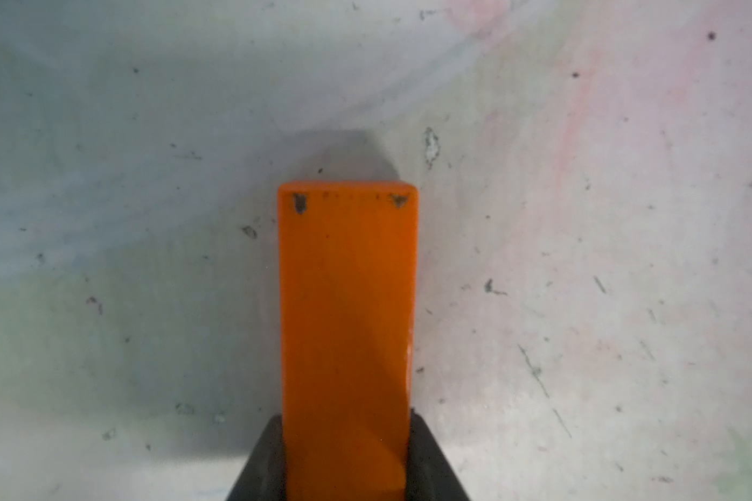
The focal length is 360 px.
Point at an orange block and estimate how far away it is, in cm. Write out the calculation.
Pixel: (340, 245)
Edges: (282, 348), (411, 348)
Apparent size = 411 - 282 = 129 px
Real size ≈ 2.6 cm
Depth = focal length × real size / apparent size = 360 × 2.6 / 129 = 7.3 cm
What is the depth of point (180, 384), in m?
0.092
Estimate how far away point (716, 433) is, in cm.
9.9
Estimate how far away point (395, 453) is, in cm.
7.6
